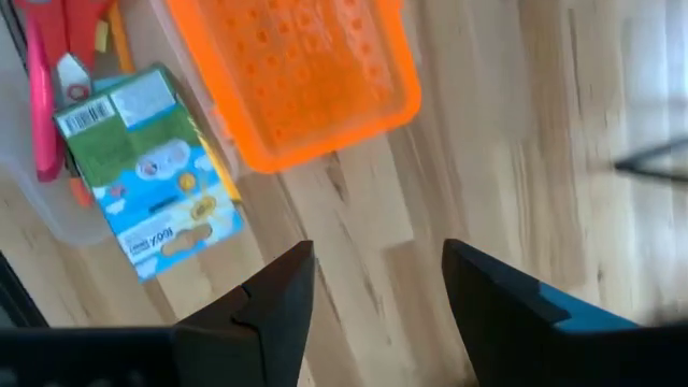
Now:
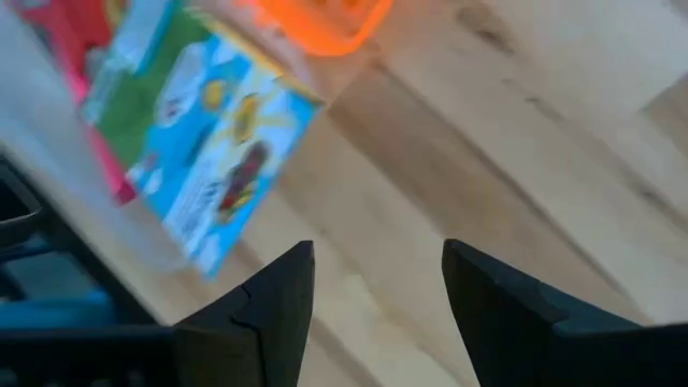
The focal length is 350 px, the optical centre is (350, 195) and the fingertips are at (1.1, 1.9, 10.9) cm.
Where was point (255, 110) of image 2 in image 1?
[211, 207]
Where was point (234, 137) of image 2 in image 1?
[192, 213]
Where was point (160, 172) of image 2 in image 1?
[123, 202]
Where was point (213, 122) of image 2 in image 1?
[180, 196]
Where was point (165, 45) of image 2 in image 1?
[161, 126]
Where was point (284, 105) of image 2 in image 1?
[228, 215]
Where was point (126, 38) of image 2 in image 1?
[129, 96]
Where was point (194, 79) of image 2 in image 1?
[176, 163]
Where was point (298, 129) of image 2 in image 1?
[230, 231]
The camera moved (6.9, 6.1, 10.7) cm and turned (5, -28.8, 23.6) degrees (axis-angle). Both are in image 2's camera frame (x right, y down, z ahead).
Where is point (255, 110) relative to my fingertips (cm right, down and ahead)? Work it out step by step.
In image 1: (211, 207)
Lens distortion: small
Without the rotation = (211, 207) rotated by (-5, 28.8, -23.6) degrees = (410, 253)
Disparity in x = 410 - 255 = 155 px
Pixels from centre = 410 - 350 = 60 px
Depth = (focal length × move right - pixels from centre × move ahead) / disparity = (350 × 6.9 - 60 × 10.7) / 155 = (2415 - 642) / 155 = 1773 / 155 = 11.4 cm
Right of the camera = (x - centre x) × depth / focal length = (255 - 350) × 11.4 / 350 = -3.1 cm
Down from the camera = (y - centre y) × depth / focal length = (110 - 195) × 11.4 / 350 = -2.8 cm
From the fingertips = (right, down, depth) - fingertips = (-3.1, -2.8, 11.4) - (1.1, 1.9, 10.9) = (-4.2, -4.7, 0.5) cm
Would closing now pinch that exact spot? no
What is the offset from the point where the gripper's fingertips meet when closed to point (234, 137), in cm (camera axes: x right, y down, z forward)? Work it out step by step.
In image 1: (192, 213)
Lens distortion: small
Without the rotation = (192, 213) rotated by (-5, 28.8, -23.6) degrees = (397, 264)
Disparity in x = 397 - 234 = 163 px
Pixels from centre = 397 - 350 = 47 px
Depth = (focal length × move right - pixels from centre × move ahead) / disparity = (350 × 6.9 - 47 × 10.7) / 163 = (2415 - 502.9) / 163 = 1912.1 / 163 = 11.7 cm
Right of the camera = (x - centre x) × depth / focal length = (234 - 350) × 11.7 / 350 = -3.9 cm
Down from the camera = (y - centre y) × depth / focal length = (137 - 195) × 11.7 / 350 = -1.9 cm
From the fingertips = (right, down, depth) - fingertips = (-3.9, -1.9, 11.7) - (1.1, 1.9, 10.9) = (-5.0, -3.8, 0.8) cm
Would closing now pinch that exact spot? no
